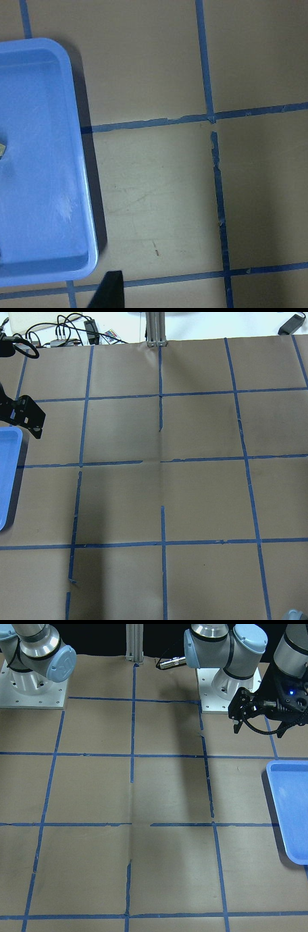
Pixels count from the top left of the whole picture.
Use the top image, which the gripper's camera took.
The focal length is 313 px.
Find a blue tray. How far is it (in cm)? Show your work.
Position in the image: (85, 202)
Edge pixels: (14, 40), (37, 283)
Size in pixels = √((37 - 14)² + (283 - 40)²) = 244 px
Physical size ≈ 33.1 cm
Distance from the camera = focal length · physical size / size in pixels = 313 · 33.1 / 244 = 42.5 cm
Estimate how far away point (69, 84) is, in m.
0.41
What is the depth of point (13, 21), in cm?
42.6
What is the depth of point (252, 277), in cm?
47.8
